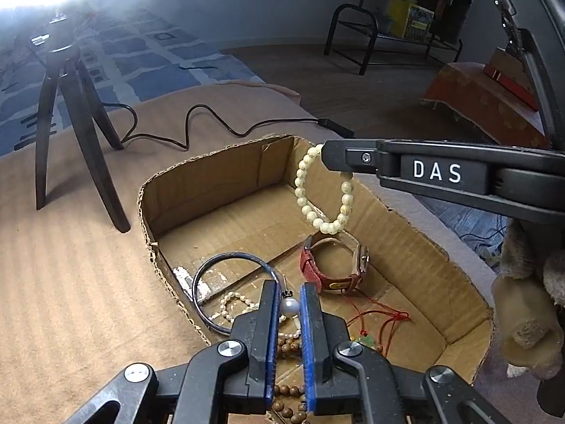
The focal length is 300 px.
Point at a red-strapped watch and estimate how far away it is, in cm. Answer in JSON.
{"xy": [309, 268], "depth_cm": 23.9}
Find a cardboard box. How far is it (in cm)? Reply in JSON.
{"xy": [228, 200], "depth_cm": 28.8}
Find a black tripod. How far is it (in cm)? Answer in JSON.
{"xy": [66, 70], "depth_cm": 17.5}
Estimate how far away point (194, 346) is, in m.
0.198
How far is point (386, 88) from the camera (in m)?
1.509
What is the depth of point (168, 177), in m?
0.226
